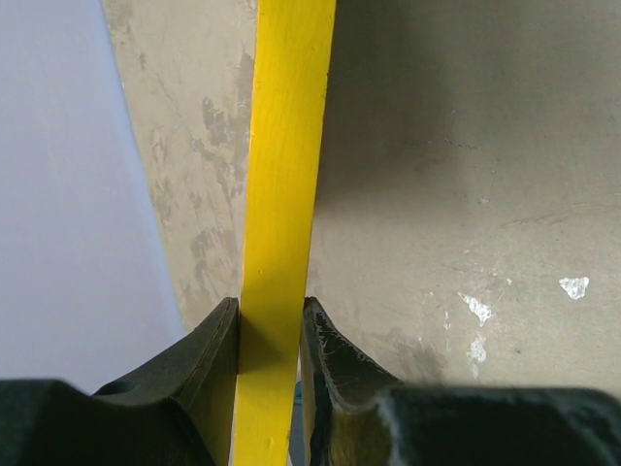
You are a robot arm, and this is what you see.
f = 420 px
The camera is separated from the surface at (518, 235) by 30.8 cm.
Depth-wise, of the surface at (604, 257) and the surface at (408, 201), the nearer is the surface at (604, 257).
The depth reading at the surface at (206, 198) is 53.6 cm.
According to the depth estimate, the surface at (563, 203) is 28.6 cm from the camera.
